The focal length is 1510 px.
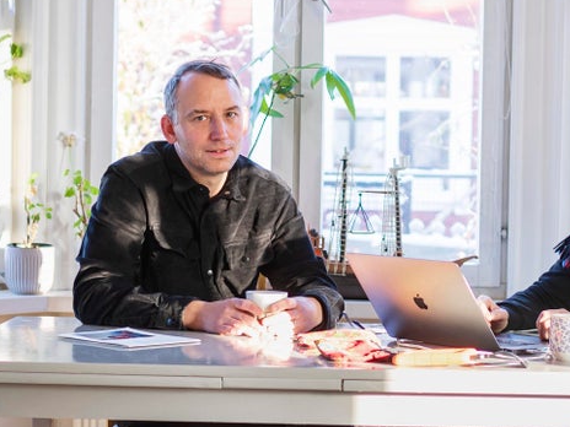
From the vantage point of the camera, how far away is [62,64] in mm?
4037

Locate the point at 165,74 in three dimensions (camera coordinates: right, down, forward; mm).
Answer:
(-318, -370, 4092)

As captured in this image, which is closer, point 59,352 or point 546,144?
point 59,352

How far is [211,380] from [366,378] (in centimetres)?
25

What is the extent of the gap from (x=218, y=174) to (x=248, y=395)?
928 millimetres

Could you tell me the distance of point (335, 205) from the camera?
4078mm

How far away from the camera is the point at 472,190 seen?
4085mm

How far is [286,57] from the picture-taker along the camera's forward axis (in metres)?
4.09

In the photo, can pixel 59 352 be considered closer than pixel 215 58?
Yes

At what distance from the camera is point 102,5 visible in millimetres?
4077

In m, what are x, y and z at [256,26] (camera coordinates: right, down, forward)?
(-0.08, -0.50, 4.10)

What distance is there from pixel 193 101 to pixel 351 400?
3.18ft

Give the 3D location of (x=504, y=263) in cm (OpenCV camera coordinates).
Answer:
(59, 13, 407)

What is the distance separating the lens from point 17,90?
13.3ft

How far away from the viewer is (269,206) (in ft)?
10.9

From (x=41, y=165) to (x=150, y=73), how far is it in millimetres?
380

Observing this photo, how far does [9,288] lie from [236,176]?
36.6 inches

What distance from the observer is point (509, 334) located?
300 centimetres

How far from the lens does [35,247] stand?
12.7 ft

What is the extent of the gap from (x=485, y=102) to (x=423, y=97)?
169 millimetres

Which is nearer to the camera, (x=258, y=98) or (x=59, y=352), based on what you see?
(x=59, y=352)
